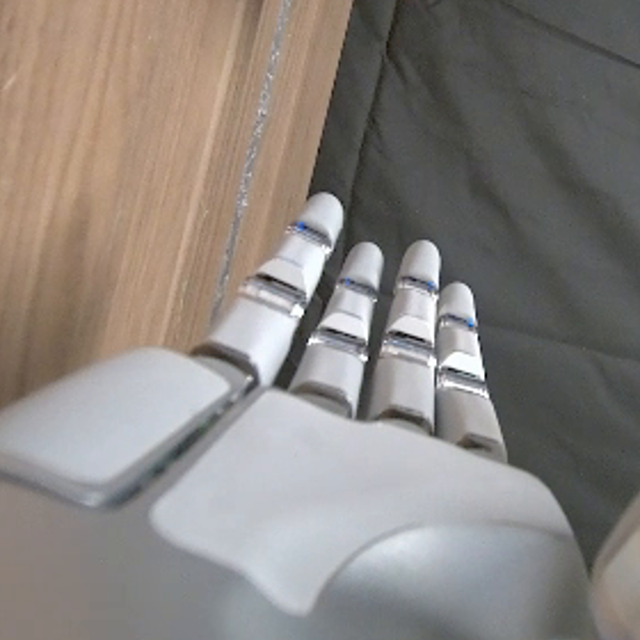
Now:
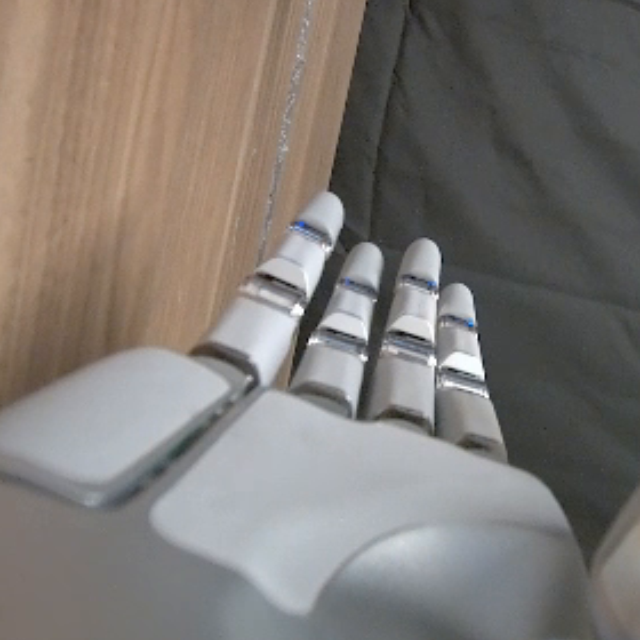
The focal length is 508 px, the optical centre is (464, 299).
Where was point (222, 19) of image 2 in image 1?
[164, 92]
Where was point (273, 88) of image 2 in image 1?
[229, 147]
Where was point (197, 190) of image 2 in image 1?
[133, 266]
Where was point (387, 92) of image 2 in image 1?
[362, 135]
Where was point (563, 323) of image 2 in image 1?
[538, 368]
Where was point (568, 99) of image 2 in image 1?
[544, 145]
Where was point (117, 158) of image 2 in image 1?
[25, 256]
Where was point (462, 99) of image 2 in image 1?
[438, 143]
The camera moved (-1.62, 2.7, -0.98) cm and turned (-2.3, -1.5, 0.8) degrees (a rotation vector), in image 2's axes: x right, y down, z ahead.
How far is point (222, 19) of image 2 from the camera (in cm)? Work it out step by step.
Same point in image 1: (164, 92)
Lens distortion: small, but non-square pixels can throw off triangulation
Estimated depth ≈ 23.1 cm
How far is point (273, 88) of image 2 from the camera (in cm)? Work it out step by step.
Same point in image 1: (229, 147)
Lens distortion: small, but non-square pixels can throw off triangulation
Estimated depth ≈ 32.4 cm
